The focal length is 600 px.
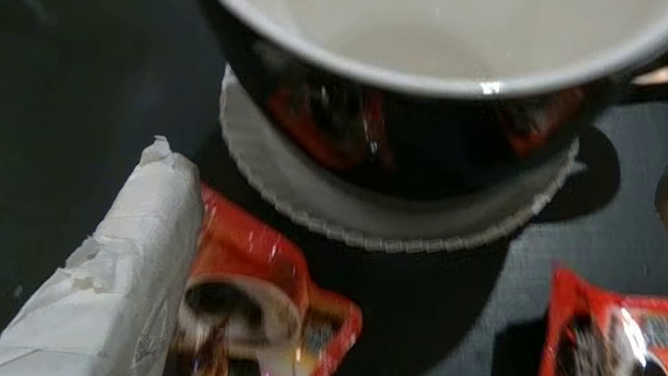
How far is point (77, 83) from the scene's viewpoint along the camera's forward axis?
0.205 metres

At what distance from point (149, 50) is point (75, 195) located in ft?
0.175

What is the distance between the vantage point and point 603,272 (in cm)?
17.0

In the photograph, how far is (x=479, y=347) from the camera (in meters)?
0.165

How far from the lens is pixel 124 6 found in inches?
8.43

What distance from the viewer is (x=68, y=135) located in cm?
20.0

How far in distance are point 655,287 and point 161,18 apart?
0.590ft

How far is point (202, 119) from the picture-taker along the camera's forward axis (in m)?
0.199

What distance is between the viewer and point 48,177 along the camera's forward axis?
7.70 inches

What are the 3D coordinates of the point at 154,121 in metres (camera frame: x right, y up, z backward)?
(-0.057, 0.021, -0.200)

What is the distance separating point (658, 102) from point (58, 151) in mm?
190

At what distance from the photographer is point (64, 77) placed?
0.206 meters

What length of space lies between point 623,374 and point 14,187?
0.606ft

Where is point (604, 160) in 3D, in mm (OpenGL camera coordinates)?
(83, 9, -180)

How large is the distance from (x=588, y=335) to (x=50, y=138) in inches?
6.74

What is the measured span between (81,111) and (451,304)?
132 millimetres

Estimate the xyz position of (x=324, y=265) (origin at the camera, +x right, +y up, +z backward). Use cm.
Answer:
(-0.2, -2.2, -17.4)

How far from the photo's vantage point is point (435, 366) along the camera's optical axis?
0.164m
